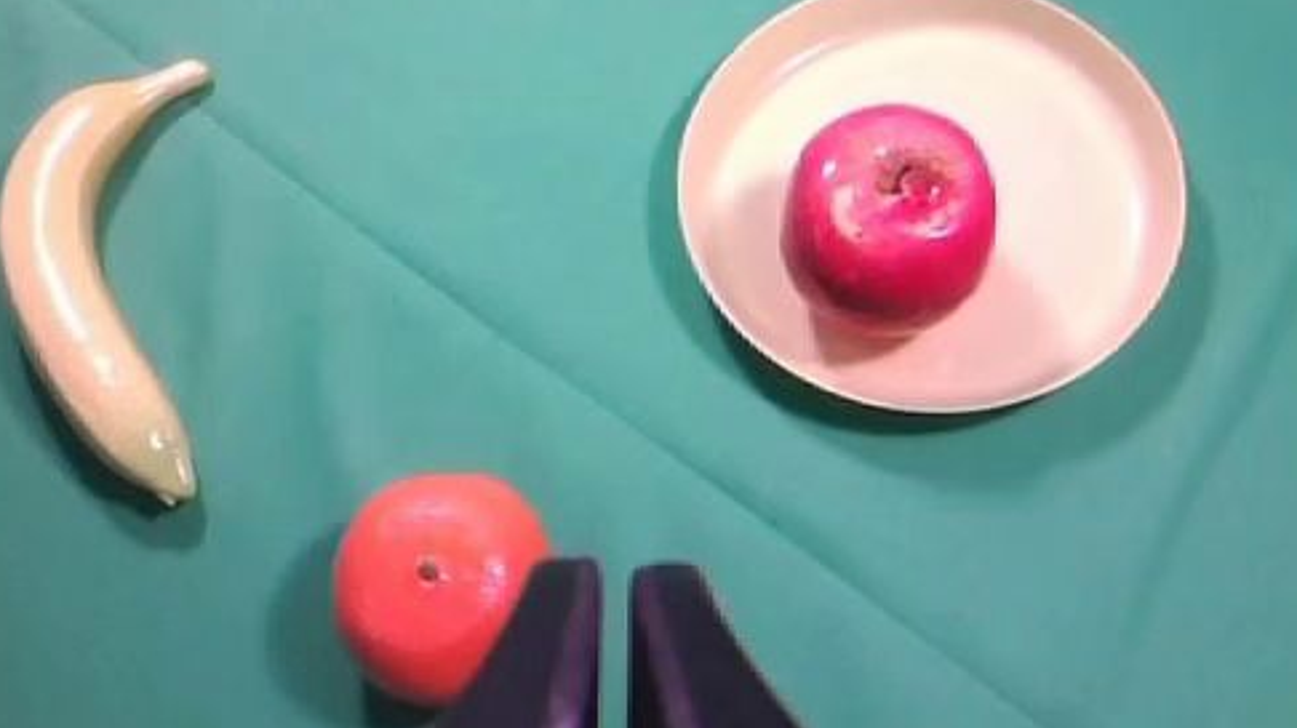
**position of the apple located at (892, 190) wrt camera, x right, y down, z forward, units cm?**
9.0, -4.7, 46.4

